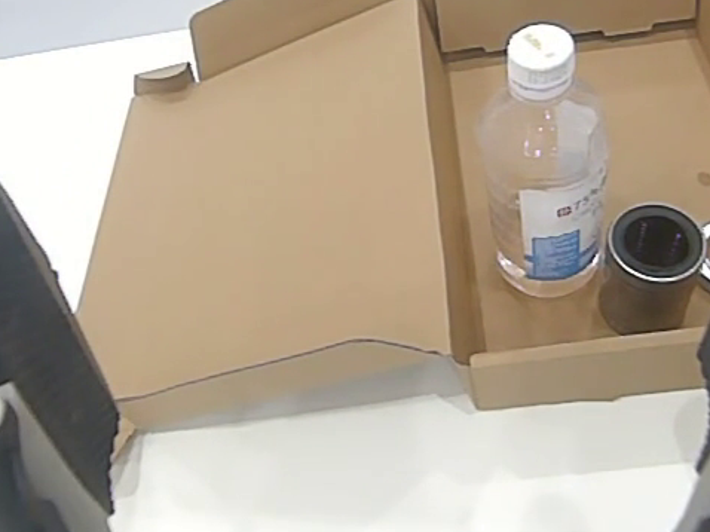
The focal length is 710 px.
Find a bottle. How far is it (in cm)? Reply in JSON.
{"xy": [544, 137], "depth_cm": 34.0}
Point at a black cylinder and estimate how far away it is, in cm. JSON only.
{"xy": [655, 245], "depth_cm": 38.3}
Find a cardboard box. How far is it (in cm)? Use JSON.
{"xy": [293, 229], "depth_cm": 46.0}
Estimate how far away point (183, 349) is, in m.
0.440
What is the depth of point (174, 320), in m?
0.458
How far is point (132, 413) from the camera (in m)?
0.400
